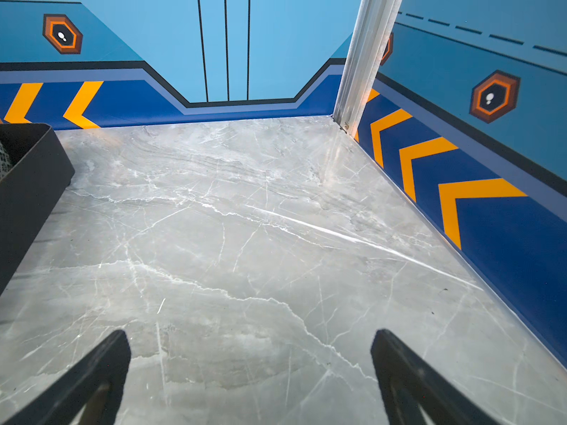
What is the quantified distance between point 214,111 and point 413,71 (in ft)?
1.032

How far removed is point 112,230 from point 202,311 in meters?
0.126

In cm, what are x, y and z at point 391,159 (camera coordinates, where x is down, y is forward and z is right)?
(-8.3, 41.8, 17.5)

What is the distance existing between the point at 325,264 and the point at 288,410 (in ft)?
0.364

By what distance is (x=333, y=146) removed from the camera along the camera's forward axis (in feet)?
1.238

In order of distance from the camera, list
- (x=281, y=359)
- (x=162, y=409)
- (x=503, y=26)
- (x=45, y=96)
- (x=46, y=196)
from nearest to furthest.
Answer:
1. (x=162, y=409)
2. (x=281, y=359)
3. (x=46, y=196)
4. (x=503, y=26)
5. (x=45, y=96)

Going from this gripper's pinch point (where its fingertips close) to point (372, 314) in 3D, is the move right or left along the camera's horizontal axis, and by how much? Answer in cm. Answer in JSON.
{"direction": "right", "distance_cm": 8.3}

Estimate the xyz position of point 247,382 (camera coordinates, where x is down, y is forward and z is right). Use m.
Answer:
(0.106, 0.160, -0.025)

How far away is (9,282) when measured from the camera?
0.171 meters

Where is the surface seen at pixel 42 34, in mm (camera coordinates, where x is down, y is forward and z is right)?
(-226, 277, -324)

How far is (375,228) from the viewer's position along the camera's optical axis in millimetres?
272

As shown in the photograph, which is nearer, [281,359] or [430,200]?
[281,359]

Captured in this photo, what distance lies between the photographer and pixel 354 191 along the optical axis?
310 millimetres

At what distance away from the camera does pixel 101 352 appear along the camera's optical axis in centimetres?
7.0

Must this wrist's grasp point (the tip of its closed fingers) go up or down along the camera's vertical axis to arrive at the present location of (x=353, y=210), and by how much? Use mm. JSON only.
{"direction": "up", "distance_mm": 51}

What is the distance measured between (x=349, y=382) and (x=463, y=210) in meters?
0.255

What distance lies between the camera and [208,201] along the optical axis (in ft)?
0.865

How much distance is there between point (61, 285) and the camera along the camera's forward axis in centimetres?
17.7

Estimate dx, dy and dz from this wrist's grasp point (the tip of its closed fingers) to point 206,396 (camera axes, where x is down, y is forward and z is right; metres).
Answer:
(0.062, 0.056, -0.037)

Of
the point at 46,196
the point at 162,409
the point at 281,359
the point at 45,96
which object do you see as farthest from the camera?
the point at 45,96

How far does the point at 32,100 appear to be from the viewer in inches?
12.45

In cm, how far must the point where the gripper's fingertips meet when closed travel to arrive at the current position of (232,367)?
8.9

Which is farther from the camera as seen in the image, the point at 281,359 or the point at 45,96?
the point at 45,96

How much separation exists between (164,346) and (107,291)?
0.068m

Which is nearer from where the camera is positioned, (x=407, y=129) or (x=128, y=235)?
(x=128, y=235)

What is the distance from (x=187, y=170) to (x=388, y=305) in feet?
0.845

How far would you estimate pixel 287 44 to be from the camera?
1.278 feet
